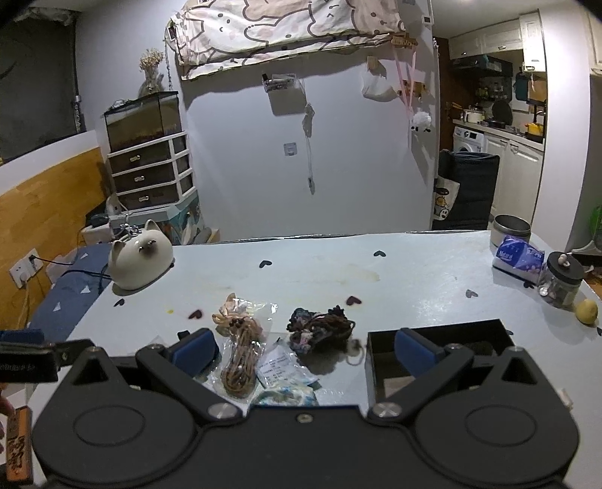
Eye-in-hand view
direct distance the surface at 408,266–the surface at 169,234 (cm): 94
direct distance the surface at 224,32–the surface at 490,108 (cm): 291
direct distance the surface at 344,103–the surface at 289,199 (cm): 52
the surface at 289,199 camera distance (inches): 51
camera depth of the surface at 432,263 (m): 0.57
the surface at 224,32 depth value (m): 0.85
